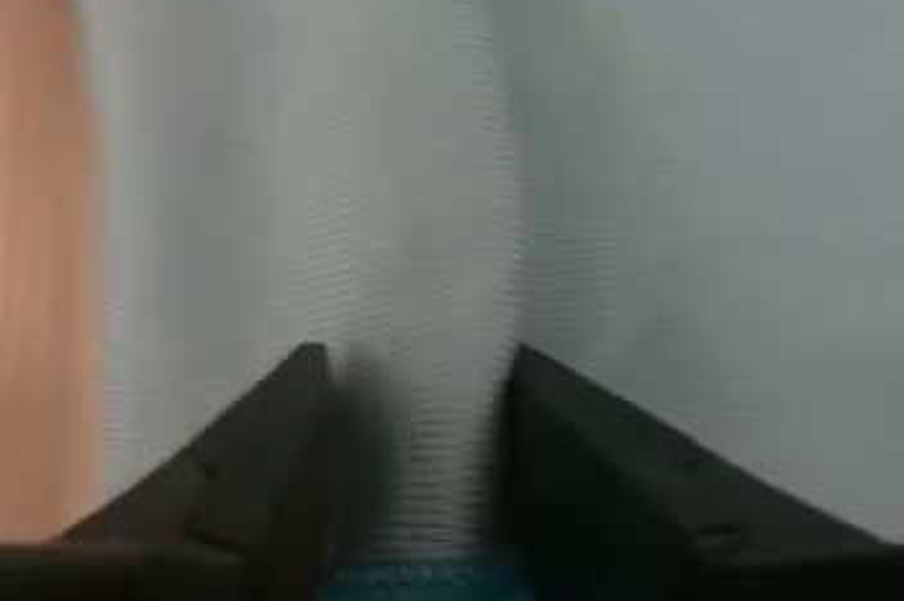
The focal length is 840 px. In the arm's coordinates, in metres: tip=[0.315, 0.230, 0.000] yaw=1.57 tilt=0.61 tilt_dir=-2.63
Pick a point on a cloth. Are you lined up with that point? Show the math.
Cloth: pixel (622, 60)
Where the gripper would land, going straight down: (410, 372)
Gap right in the image ≈ 0.028 m
Gap up in the image ≈ 0.044 m
Image right, in the arm's axes = (cos(yaw), sin(yaw)) = (cos(1.57), sin(1.57)) = (0.001, 1.000)
Image up, in the arm's axes = (-sin(yaw), cos(yaw)) = (-1.000, 0.001)
Move = gap right · image right + gap up · image up = 0.028 · (0.001, 1.000) + 0.044 · (-1.000, 0.001) = (-0.044, 0.028) m
New position = tip + move = (0.315, 0.230) + (-0.044, 0.028) = (0.271, 0.258) m
Distance to move = √((-0.044)² + 0.028²) = 0.052 m
Lined up (within 0.02 m)? 0.052 ≥ 0.02, so no
